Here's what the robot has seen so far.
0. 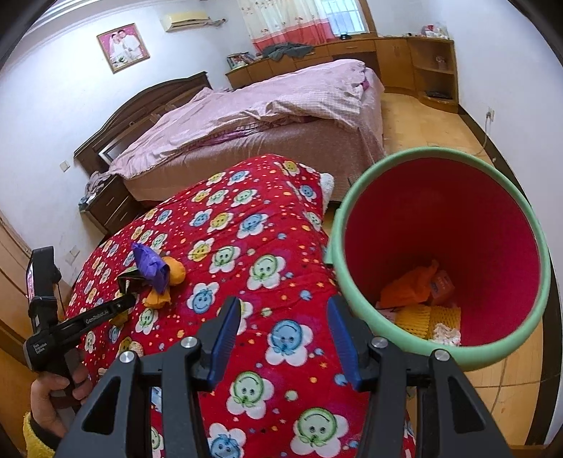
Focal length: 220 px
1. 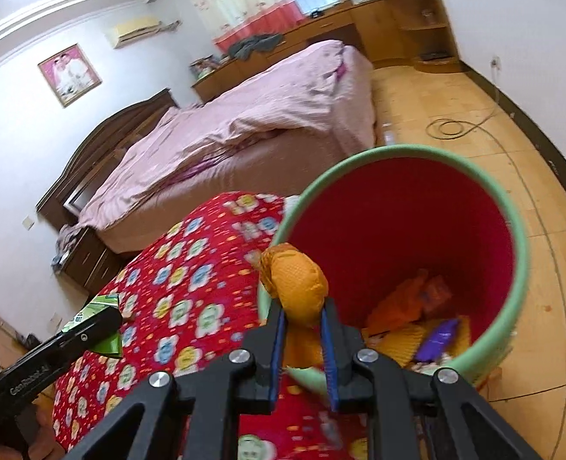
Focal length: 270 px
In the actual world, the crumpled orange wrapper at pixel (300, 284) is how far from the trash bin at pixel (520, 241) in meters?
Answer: 0.162 m
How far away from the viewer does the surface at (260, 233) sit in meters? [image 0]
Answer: 0.244 m
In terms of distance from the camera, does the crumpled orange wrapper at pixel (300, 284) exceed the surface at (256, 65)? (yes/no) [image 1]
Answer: no
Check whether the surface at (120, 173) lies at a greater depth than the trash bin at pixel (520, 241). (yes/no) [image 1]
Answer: yes
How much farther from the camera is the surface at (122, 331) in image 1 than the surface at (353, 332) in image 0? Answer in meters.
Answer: 0.252 m
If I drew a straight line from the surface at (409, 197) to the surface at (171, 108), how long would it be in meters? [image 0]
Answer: 2.728 m
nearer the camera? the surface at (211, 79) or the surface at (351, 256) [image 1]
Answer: the surface at (351, 256)
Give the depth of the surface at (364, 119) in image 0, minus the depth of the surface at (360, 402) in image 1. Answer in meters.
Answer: 0.625 m
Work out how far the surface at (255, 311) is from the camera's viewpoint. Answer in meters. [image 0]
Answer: 0.180 m
